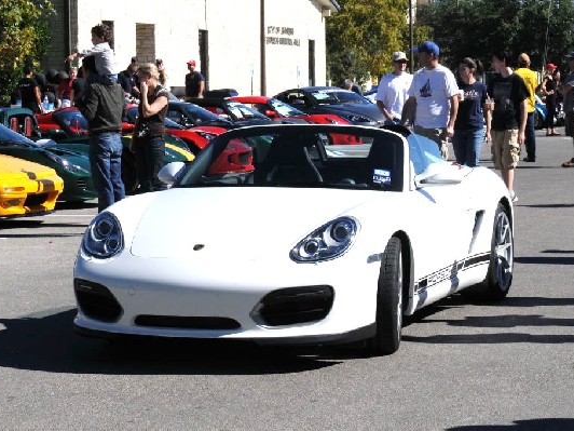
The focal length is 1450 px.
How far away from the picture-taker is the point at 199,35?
162 ft

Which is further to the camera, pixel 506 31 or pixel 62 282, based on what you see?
pixel 506 31

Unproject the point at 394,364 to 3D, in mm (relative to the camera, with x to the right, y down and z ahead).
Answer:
(528, 733, 7149)

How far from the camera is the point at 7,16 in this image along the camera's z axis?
2881 cm

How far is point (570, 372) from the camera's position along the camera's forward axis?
6.91 meters

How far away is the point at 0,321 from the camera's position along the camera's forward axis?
28.5ft

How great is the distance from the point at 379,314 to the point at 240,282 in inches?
31.0

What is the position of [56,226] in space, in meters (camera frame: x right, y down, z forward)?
(-2.37, 0.11, 14.93)

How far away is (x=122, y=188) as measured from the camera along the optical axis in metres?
13.5

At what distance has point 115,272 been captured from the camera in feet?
23.3

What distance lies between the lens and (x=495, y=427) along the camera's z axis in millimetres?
5745

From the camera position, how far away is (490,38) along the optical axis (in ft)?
259

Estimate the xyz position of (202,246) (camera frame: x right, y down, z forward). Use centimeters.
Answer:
(-41, 15, 711)

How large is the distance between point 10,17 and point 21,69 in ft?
24.5

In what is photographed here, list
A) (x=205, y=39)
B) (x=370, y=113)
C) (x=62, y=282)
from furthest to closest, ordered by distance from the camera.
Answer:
(x=205, y=39) > (x=370, y=113) > (x=62, y=282)

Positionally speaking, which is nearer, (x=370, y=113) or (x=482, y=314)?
(x=482, y=314)

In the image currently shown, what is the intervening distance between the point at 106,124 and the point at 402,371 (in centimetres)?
668

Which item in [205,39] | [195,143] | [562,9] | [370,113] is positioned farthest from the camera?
[562,9]

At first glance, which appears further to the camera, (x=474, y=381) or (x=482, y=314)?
(x=482, y=314)

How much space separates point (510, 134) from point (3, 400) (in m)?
11.4

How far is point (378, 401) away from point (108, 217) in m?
2.00

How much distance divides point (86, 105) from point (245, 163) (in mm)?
5066

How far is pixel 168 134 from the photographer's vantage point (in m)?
20.0
